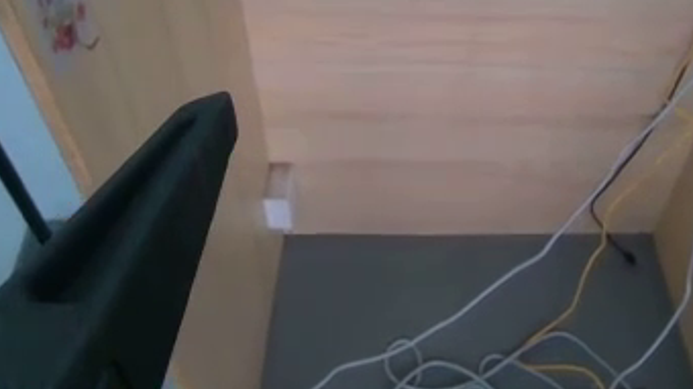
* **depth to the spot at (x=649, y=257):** 50.3 in.
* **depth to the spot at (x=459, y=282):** 50.2 in.
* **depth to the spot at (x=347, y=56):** 39.9 in.
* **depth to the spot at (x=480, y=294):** 49.4 in.
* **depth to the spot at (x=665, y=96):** 40.9 in.
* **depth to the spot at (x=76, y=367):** 3.3 in.
